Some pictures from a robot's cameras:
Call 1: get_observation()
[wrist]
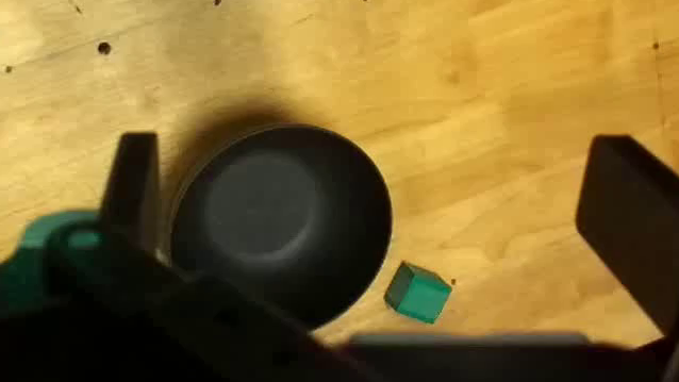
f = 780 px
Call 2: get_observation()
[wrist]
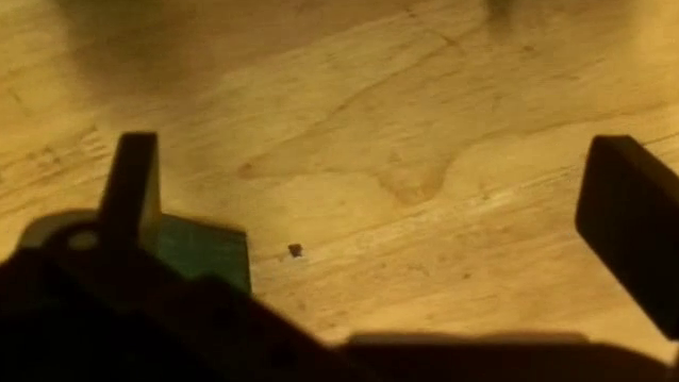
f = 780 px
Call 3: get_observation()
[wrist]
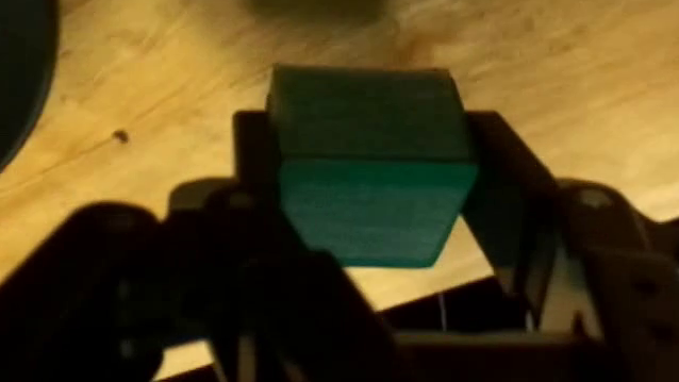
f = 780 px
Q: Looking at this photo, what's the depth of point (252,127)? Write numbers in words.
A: Sixteen centimetres
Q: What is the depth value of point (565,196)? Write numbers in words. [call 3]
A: Thirteen centimetres
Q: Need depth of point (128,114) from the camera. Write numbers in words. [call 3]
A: Twenty-four centimetres
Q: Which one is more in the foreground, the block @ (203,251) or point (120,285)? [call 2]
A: Point (120,285)
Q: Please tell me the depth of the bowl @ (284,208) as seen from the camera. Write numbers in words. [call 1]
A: Sixty-two centimetres
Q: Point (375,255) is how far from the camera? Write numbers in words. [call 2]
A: Twenty-seven centimetres
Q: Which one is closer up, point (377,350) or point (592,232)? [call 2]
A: Point (377,350)
